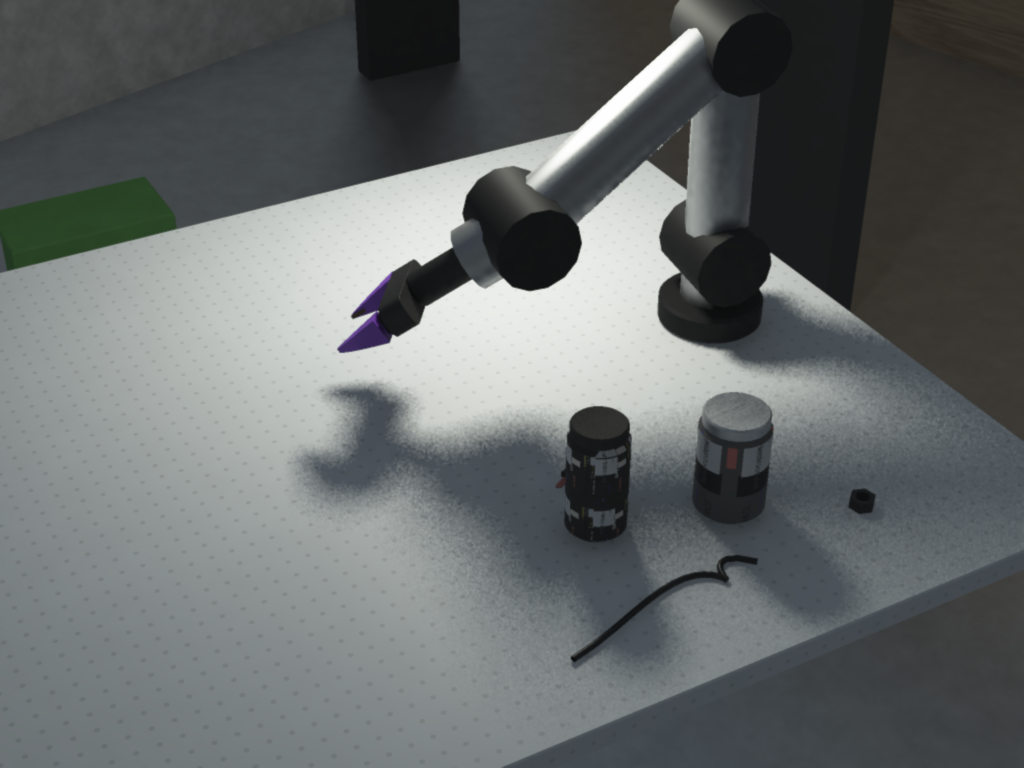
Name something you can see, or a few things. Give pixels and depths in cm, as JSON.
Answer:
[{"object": "nut", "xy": [862, 501], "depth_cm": 179.2}]

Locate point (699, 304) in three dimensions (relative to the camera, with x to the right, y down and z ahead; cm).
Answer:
(23.3, -9.9, 207.0)

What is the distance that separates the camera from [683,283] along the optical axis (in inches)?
81.87

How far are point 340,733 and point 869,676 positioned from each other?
61.75 inches

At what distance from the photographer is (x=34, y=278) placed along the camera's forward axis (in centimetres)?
219.0

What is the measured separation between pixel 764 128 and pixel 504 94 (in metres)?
1.223

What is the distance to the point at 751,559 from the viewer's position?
172.4 cm

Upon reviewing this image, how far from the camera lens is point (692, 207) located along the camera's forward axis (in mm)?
2008

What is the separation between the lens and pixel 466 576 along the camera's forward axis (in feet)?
5.610

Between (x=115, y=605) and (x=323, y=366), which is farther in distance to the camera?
(x=323, y=366)

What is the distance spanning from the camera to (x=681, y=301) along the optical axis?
2083 millimetres

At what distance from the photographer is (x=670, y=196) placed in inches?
93.79

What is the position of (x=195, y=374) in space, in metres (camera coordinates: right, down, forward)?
(-0.382, -0.011, 2.009)

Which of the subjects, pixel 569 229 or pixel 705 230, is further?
pixel 705 230

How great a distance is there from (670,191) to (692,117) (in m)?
0.504

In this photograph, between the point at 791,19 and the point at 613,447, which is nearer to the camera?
the point at 613,447

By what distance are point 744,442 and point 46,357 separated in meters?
0.875

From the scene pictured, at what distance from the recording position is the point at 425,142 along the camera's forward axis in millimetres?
4554
